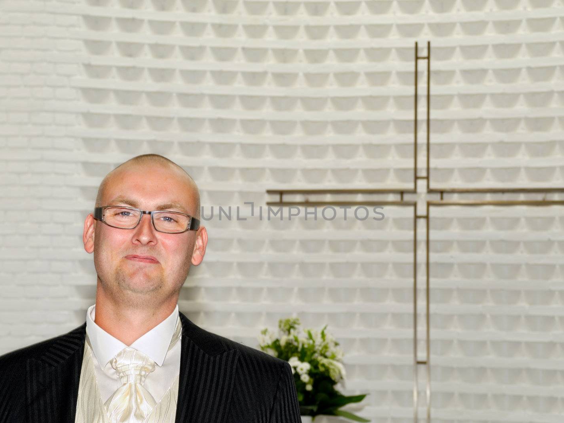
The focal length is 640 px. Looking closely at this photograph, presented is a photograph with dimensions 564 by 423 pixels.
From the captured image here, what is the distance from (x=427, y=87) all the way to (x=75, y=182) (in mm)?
1926

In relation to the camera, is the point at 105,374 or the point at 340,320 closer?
the point at 105,374

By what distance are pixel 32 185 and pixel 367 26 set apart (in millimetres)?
1976

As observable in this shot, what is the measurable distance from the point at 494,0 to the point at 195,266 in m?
2.15

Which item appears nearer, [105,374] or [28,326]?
[105,374]

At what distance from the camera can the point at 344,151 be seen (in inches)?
135

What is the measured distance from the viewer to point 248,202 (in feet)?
11.3

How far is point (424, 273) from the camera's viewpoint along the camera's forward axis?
11.0 feet

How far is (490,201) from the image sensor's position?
10.8 feet

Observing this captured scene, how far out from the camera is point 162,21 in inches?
137

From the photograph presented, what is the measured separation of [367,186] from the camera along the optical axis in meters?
3.41

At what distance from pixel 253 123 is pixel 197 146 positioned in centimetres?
32

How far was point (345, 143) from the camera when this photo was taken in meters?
3.43

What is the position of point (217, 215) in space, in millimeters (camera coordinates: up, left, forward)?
(-19, 344, 3435)

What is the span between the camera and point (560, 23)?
332 centimetres

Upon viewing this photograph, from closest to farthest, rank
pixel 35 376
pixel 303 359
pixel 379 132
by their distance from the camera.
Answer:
1. pixel 35 376
2. pixel 303 359
3. pixel 379 132

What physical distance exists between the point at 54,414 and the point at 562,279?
271cm

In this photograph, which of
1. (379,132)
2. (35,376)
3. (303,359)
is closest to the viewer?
(35,376)

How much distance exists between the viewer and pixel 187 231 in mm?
1402

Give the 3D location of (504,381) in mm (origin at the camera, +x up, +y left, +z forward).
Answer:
(-862, -1133, 3249)

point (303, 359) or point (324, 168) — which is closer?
point (303, 359)

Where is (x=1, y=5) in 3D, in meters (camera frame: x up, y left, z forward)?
(1.10, 1.49, 3.45)

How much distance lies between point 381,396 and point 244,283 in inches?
36.3
